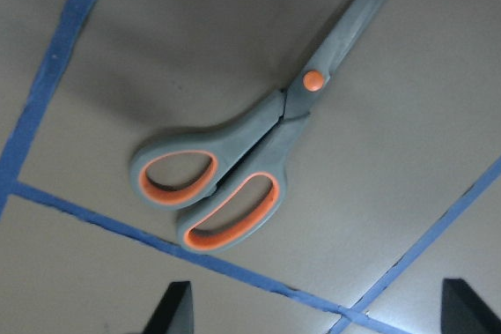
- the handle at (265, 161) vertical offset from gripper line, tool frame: 1.6 inches up
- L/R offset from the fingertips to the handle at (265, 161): 0.8 inches to the left
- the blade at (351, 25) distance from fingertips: 4.7 inches
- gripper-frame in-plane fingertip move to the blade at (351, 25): 0.8 inches to the right / 4.3 inches up
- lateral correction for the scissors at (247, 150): 1.2 inches to the left
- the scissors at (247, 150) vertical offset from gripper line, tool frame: 1.9 inches up
